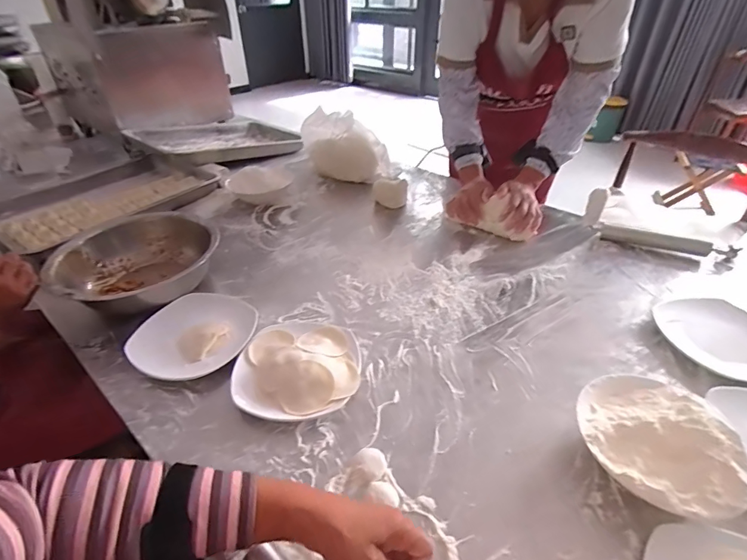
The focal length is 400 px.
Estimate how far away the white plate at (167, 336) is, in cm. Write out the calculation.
Edges: (138, 370), (249, 303)
Physical span ≈ 20.9 cm
Apparent span = sqrt((249 - 138)^2 + (370 - 303)^2) = 130 px
Distance = focal length * physical span / apparent span = 400 * 20.9 / 130 = 64.3 cm
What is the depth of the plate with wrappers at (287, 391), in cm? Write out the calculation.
Edges: (232, 371), (360, 371)
Physical span ≈ 18.9 cm
Apparent span = 360 - 232 = 128 px
Distance = focal length * physical span / apparent span = 400 * 18.9 / 128 = 59.1 cm
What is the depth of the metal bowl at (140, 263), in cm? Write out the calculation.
Edges: (41, 287), (218, 243)
Physical span ≈ 34.5 cm
Apparent span = sqrt((218 - 41)^2 + (287 - 243)^2) = 182 px
Distance = focal length * physical span / apparent span = 400 * 34.5 / 182 = 75.8 cm
